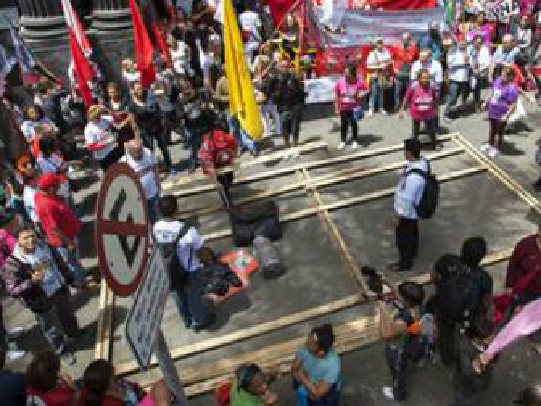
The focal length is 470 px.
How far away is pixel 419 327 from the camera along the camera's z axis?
437cm

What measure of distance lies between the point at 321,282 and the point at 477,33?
27.5 ft

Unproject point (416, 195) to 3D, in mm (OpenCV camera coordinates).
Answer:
(1836, -90, 5741)

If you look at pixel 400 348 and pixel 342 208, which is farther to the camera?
pixel 342 208

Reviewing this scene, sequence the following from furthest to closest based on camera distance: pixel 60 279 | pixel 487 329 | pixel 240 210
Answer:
pixel 240 210
pixel 60 279
pixel 487 329

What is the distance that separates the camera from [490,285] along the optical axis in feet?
14.2

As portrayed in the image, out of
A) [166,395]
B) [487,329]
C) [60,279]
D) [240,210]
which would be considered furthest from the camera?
[240,210]

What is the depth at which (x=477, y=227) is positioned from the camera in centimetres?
729

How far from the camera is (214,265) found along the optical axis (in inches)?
256

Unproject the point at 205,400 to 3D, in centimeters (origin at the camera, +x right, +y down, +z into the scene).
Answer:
(-66, 210, 525)

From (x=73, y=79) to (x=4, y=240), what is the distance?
6746mm

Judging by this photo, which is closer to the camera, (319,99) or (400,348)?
(400,348)

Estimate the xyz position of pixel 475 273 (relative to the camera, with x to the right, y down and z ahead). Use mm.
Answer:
(1933, 658, 4269)

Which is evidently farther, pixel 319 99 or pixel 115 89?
pixel 319 99

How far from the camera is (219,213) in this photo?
8.35m

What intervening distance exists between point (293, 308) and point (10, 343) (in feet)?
11.6

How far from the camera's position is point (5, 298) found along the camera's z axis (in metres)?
7.14

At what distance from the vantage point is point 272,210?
24.8 ft

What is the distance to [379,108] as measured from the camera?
1156 cm

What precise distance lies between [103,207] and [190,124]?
21.3 ft

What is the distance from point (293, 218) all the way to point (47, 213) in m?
3.55

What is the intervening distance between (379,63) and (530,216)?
512 centimetres

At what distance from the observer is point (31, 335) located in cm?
651
